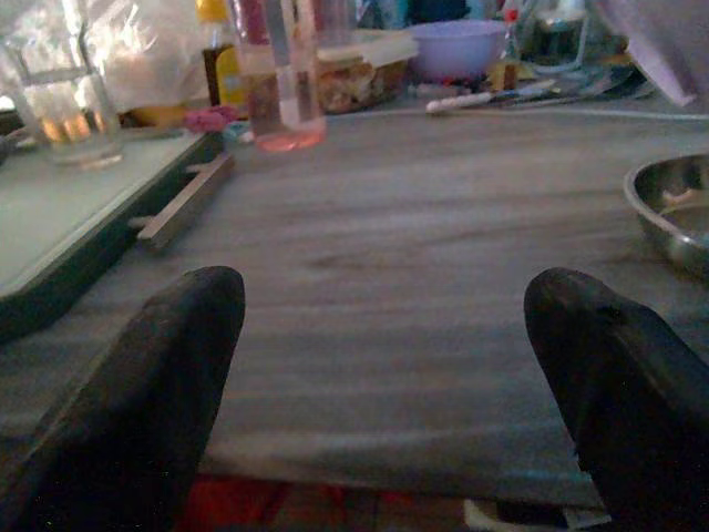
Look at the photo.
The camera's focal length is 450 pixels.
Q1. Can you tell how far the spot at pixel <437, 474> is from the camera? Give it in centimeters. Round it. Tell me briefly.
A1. The spot at pixel <437, 474> lies at roughly 14 centimeters from the camera.

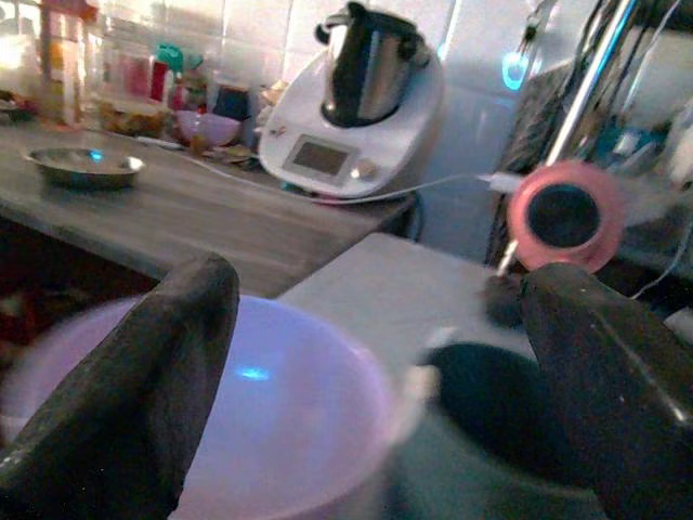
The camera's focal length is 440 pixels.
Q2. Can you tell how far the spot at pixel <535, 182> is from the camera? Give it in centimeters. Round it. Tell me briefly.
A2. The spot at pixel <535, 182> lies at roughly 56 centimeters from the camera.

